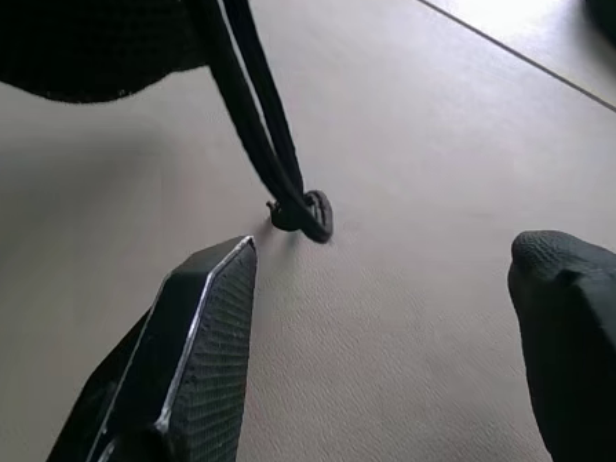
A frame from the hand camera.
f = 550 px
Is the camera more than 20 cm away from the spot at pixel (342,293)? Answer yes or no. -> No
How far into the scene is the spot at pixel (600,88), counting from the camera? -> 20.3 cm
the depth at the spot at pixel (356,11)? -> 22.2 cm
